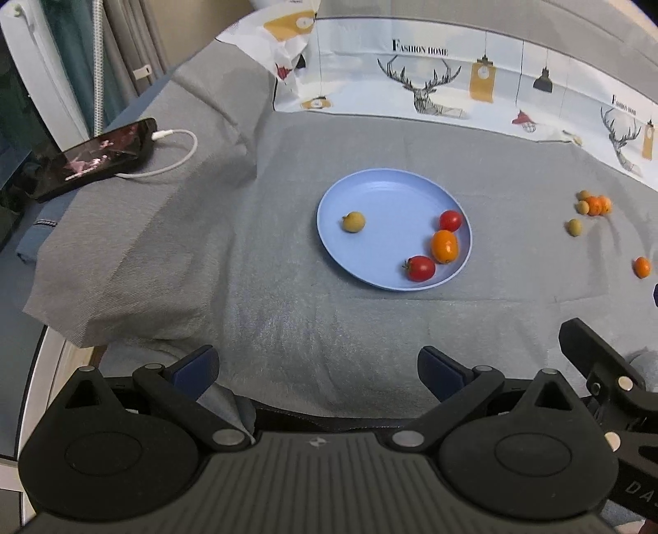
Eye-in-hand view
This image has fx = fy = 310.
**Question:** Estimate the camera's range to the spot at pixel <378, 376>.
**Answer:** 11.4 inches.

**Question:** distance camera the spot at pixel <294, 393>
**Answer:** 11.3 inches.

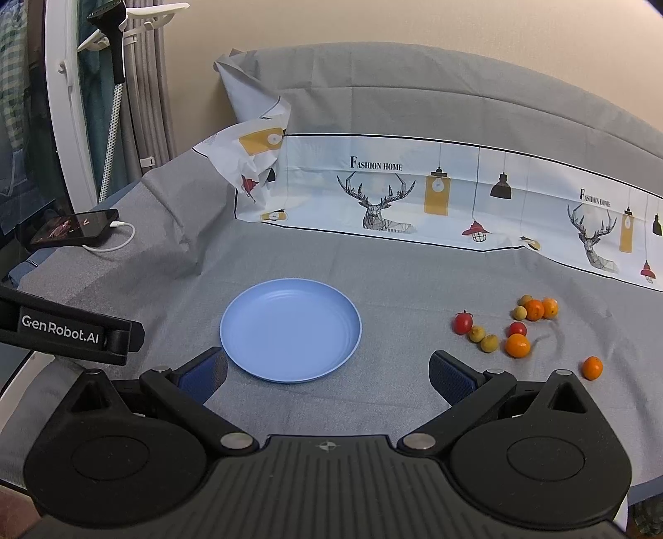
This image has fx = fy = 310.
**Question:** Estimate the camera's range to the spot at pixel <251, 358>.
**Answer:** 15.3 inches.

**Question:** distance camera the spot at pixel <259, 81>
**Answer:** 25.9 inches.

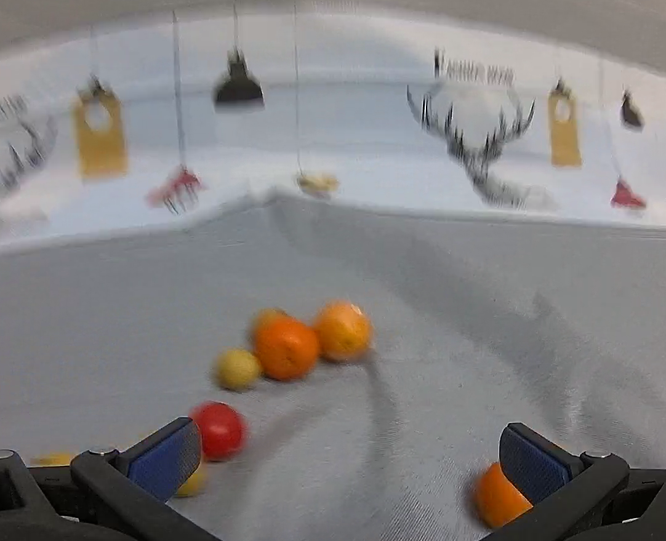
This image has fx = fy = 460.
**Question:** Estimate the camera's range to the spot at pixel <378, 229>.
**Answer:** 15.4 inches.

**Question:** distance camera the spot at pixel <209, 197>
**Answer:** 17.2 inches.

